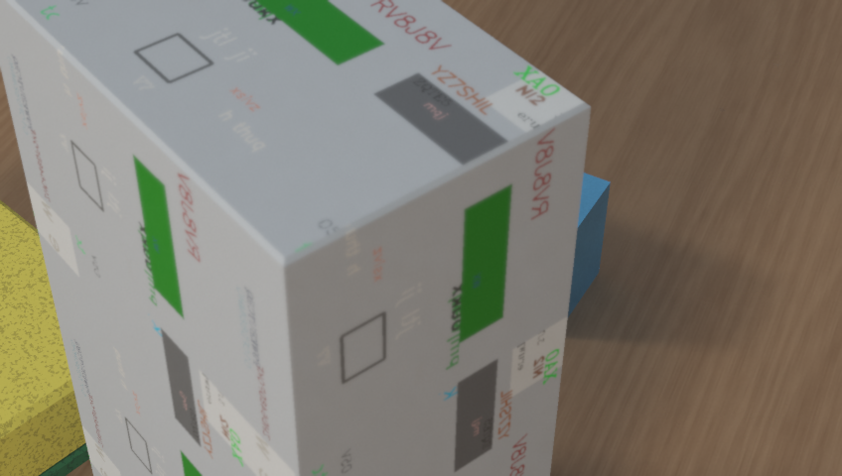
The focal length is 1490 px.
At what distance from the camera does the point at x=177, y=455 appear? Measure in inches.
11.7 inches
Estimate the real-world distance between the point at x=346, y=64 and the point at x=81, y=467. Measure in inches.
7.8 inches
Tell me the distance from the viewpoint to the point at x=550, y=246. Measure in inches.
10.0 inches
